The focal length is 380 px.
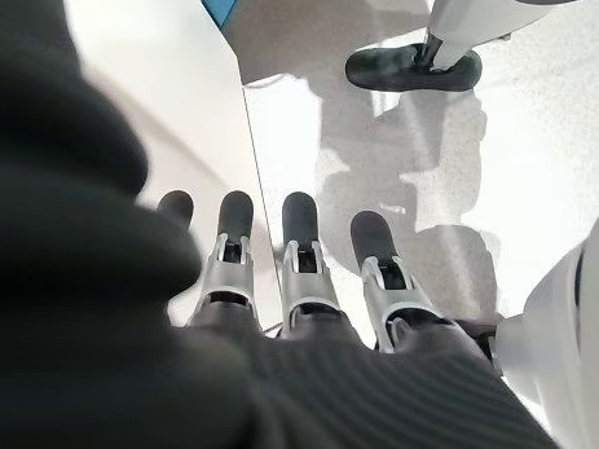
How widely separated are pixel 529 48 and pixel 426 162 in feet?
0.678

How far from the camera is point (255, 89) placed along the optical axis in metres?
0.565

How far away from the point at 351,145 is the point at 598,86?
30.7 cm

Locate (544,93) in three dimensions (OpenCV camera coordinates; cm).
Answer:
(30.8, -16.9, 54.2)

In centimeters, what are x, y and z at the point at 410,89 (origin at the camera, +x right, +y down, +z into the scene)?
(15.1, -18.6, 55.4)

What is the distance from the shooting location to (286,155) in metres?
0.548

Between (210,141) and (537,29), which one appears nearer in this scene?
(210,141)

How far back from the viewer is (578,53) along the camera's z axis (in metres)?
0.549

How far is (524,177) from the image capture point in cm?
52.5

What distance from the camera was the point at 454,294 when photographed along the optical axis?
506mm

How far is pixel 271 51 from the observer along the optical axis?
578 mm

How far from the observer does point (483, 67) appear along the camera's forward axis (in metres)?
0.554

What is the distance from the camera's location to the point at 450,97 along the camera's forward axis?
1.806 ft

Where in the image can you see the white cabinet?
(139, 67)

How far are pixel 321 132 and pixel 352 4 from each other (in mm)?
214

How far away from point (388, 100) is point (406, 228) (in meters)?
0.181

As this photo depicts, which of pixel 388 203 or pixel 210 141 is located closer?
pixel 210 141
